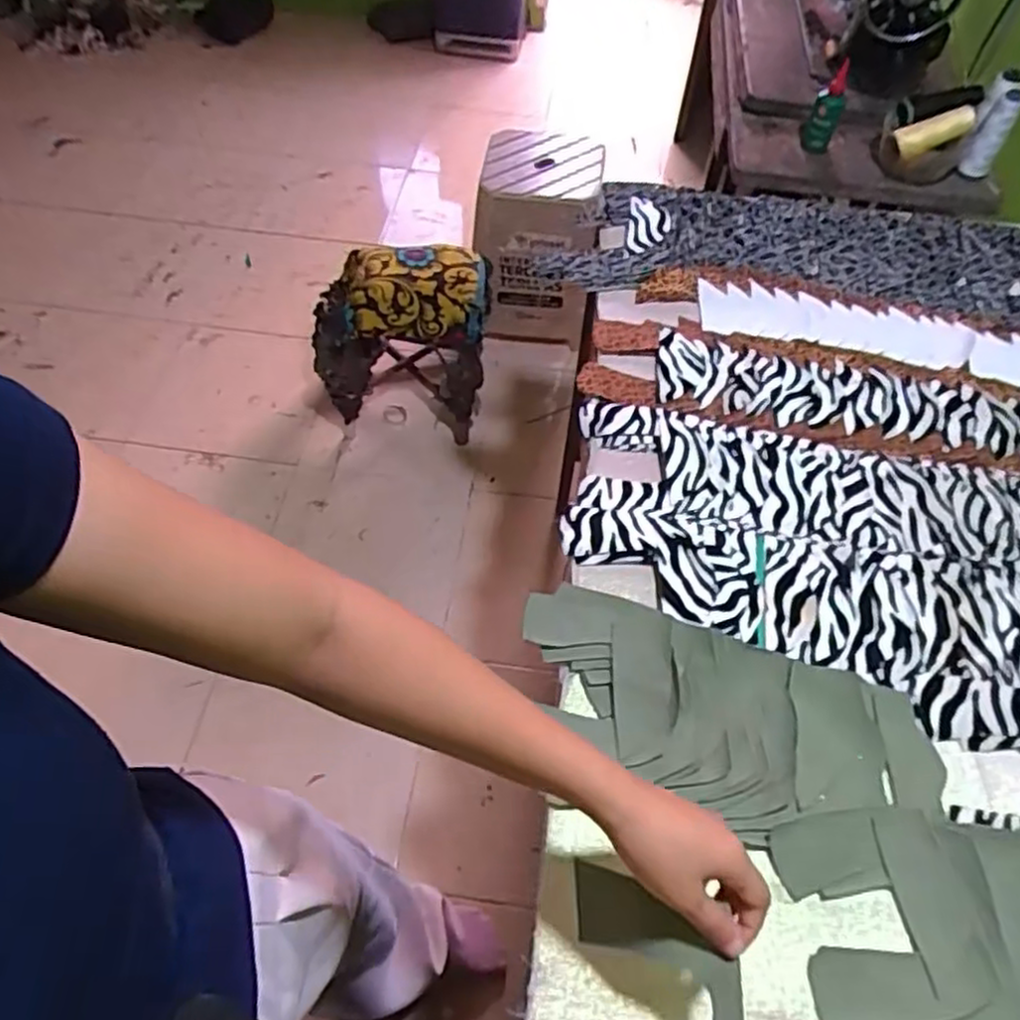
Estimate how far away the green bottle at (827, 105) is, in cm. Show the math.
Endpoints: (848, 58), (807, 152)
Real span ≈ 15.1 cm
Span in pixels = √((848 − 807)² + (152 − 58)²) = 103 px
Focal length ≈ 730 px
Distance = focal length × real span / span in pixels = 730 × 15.1 / 103 = 107.0 cm
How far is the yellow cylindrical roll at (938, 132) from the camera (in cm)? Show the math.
Endpoints: (895, 147), (976, 118)
Real span ≈ 12.2 cm
Span in pixels = √((976 − 895)² + (147 − 118)²) = 86 px
Distance = focal length × real span / span in pixels = 730 × 12.2 / 86 = 103.6 cm
